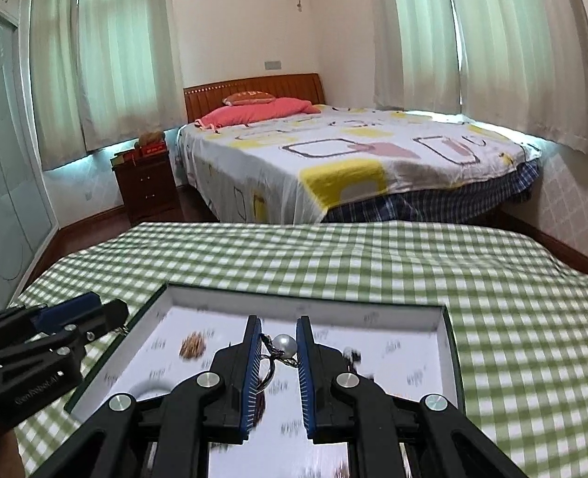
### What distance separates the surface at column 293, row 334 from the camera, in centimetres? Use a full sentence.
The camera sees the surface at column 293, row 334 at a depth of 29.2 cm.

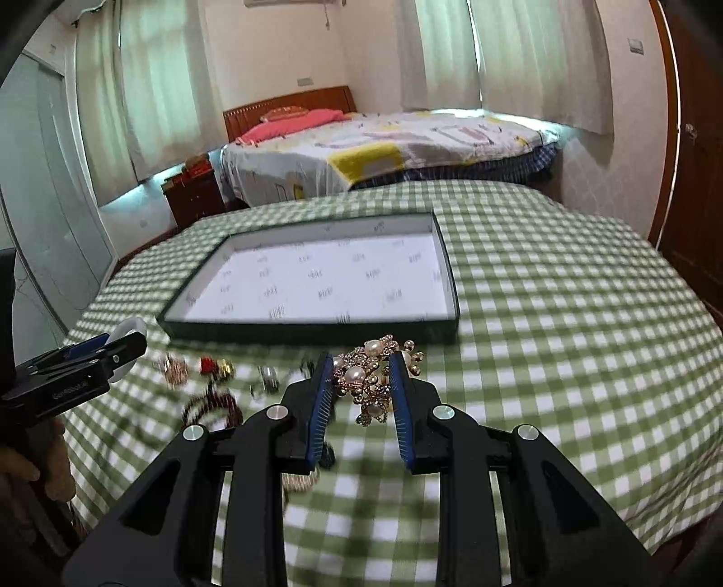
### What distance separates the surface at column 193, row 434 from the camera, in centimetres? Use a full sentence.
The camera sees the surface at column 193, row 434 at a depth of 6.3 cm.

